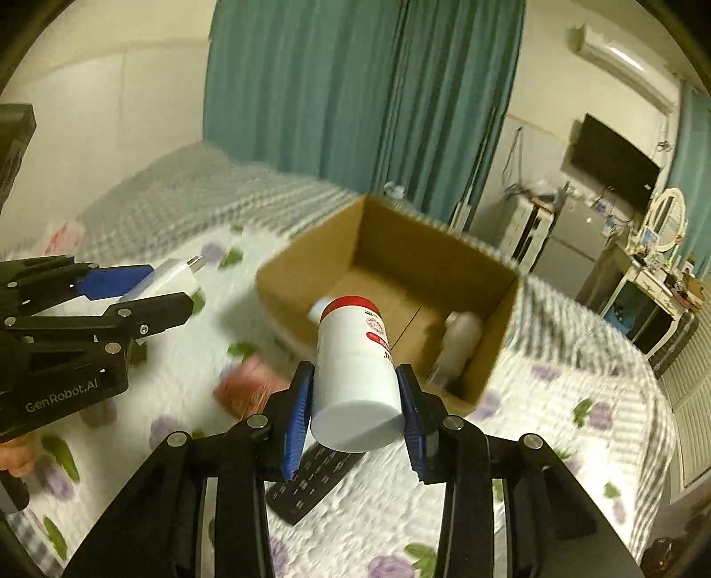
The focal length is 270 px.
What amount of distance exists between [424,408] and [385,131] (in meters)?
2.283

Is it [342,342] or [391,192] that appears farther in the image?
[391,192]

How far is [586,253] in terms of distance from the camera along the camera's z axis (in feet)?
4.083

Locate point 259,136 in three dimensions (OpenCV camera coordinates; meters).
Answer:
(-0.451, -0.765, 1.070)

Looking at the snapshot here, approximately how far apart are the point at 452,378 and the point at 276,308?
0.196m

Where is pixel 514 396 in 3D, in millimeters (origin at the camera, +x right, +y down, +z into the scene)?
(195, 119, 279)

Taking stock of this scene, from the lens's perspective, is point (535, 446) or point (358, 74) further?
point (358, 74)

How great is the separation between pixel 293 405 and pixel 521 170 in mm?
2118

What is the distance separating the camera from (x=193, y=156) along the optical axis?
0.685 metres

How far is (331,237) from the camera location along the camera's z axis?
1.020ft

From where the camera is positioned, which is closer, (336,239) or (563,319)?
(336,239)

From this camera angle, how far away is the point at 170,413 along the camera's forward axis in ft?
0.697

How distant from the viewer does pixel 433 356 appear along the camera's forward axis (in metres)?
0.312

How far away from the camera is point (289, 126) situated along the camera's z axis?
1.172 m

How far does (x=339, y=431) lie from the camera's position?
90mm

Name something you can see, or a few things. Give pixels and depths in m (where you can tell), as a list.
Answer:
- black remote (311,485): 0.198 m
- red cap (351,301): 0.134 m
- pink rose-patterned box (249,387): 0.258 m
- open cardboard box (485,267): 0.295 m
- flowered quilt (593,459)

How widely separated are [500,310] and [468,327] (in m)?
0.043

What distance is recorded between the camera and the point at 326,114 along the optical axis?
1314mm
